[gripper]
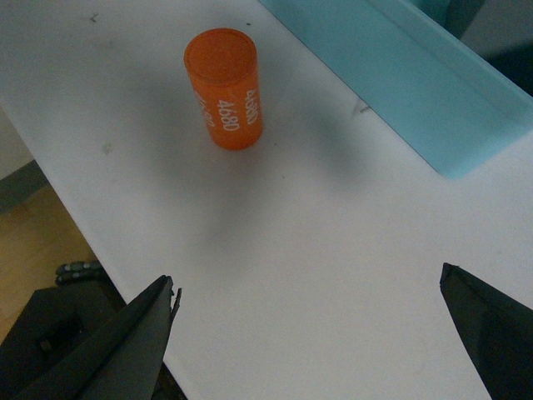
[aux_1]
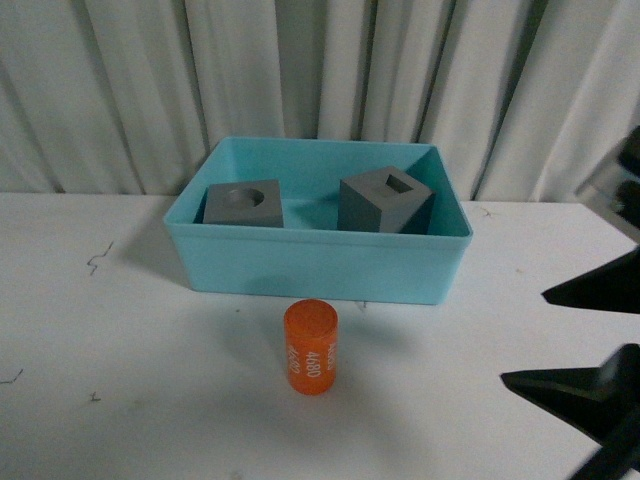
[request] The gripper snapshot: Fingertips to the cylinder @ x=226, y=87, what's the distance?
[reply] 14.1 cm
